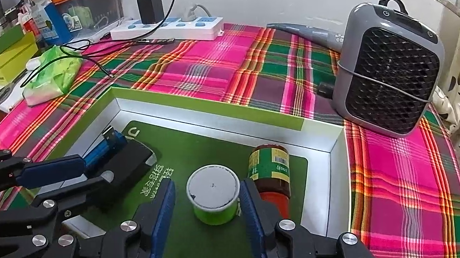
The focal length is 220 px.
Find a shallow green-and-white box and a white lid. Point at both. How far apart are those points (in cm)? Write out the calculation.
Shallow green-and-white box: pixel (206, 103), depth ≈ 18.9 cm
White lid: pixel (213, 198), depth ≈ 12.6 cm
Difference across the image ≈ 6.6 cm
Depth difference = 18.9 - 12.6 = 6.3 cm
Straight-line distance = sqrt(difference across the image^2 + depth difference^2) = sqrt(6.6^2 + 6.3^2) = 9.1 cm
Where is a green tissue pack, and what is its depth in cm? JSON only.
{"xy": [53, 75], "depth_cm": 27.8}
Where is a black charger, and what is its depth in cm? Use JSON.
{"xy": [150, 8], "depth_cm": 38.0}
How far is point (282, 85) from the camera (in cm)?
24.3
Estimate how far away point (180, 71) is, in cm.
28.8
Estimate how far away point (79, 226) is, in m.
0.14
